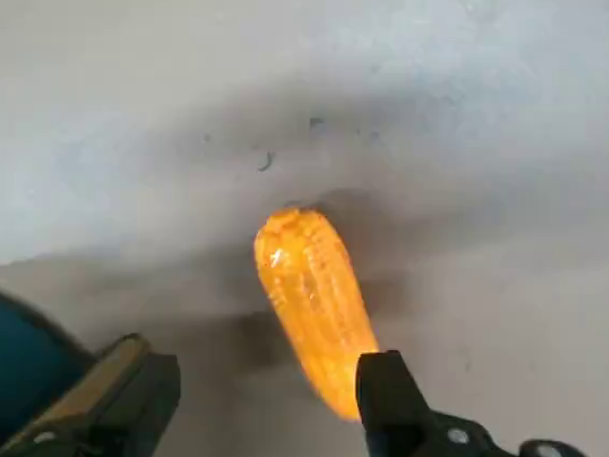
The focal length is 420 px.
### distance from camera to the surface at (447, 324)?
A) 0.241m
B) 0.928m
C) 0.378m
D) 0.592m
A

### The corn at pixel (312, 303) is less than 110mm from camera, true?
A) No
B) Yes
A

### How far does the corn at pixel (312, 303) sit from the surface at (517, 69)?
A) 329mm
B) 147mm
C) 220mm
B

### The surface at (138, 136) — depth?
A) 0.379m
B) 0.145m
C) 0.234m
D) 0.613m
C

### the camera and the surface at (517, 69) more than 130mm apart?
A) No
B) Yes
B

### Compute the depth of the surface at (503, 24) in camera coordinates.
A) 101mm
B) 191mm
B

